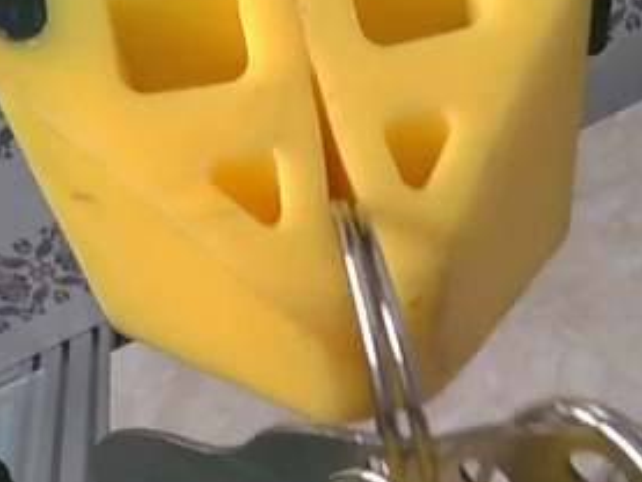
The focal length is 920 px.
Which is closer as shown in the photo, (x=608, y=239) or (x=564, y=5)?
(x=564, y=5)

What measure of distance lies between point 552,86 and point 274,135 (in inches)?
0.92

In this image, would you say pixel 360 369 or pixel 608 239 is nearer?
pixel 360 369

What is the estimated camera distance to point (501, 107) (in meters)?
0.070

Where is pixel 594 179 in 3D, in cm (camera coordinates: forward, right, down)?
(68.7, 20.7, -4.6)

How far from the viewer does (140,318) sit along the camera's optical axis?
0.280 feet

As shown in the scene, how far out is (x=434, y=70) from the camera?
7.1 cm

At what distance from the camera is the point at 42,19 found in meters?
0.075

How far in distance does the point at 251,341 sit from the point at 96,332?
771mm

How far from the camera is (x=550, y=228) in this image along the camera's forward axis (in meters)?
0.086

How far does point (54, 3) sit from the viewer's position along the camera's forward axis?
0.075 m

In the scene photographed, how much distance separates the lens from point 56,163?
0.076 metres

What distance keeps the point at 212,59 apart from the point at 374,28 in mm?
14

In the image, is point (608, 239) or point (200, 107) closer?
point (200, 107)

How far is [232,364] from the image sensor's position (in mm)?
79

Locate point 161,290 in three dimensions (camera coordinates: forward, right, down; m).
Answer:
(0.078, -0.013, 0.004)

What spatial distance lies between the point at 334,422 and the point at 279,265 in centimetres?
1.6

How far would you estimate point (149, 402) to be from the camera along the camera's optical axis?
700 mm

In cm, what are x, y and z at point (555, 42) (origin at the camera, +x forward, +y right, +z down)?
(7.4, 1.9, -1.6)
